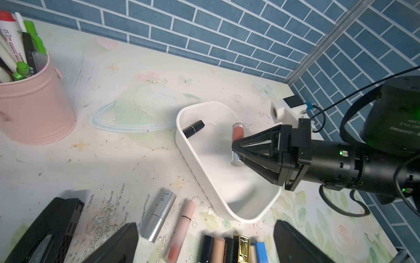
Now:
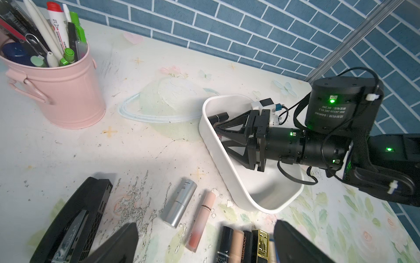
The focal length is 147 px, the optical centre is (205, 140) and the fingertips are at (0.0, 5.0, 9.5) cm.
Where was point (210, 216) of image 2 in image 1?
[191, 226]
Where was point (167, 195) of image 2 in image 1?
[145, 208]
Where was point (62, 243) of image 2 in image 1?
out of view
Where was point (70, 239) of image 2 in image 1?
out of view
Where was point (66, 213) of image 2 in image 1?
[28, 241]
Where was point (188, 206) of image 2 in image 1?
[168, 218]
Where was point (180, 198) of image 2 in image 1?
[158, 210]
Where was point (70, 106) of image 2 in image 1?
[31, 122]
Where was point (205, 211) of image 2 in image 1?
[185, 221]
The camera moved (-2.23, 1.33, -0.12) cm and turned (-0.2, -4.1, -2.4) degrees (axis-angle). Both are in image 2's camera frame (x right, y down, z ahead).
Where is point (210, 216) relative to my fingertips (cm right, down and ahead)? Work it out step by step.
Same point in image 1: (191, 226)
Lens distortion: small
With the camera's turn undone = (191, 226) rotated by (0.2, 4.1, 2.4) degrees = (198, 224)
Parallax in x = 198 - 210 = -12 px
Pixels from centre = 198 - 205 = -7 px
Depth = (focal length · move right - pixels from centre · move ahead) / parallax = (147 · (-2.23) - (-7) · (-0.12)) / (-12) = (-327.81 - 0.84) / (-12) = -328.65 / (-12) = 27.4 cm
Right of the camera ≈ 0.9 cm
Down from the camera ≈ 13.1 cm
Offset = (right, down, depth) - fingertips = (0.9, 13.1, 27.4) - (0.0, 5.0, 9.5) = (0.9, 8.1, 17.9) cm
Between the fingers? no
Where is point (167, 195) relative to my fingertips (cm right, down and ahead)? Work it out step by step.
Same point in image 1: (145, 208)
Lens distortion: small, but non-square pixels can throw off triangulation
Depth by eye ≈ 26.5 cm
Right of the camera ≈ -6.9 cm
Down from the camera ≈ 9.1 cm
Offset = (right, down, depth) - fingertips = (-6.9, 9.1, 26.5) - (0.0, 5.0, 9.5) = (-6.9, 4.1, 17.0) cm
Between the fingers? no
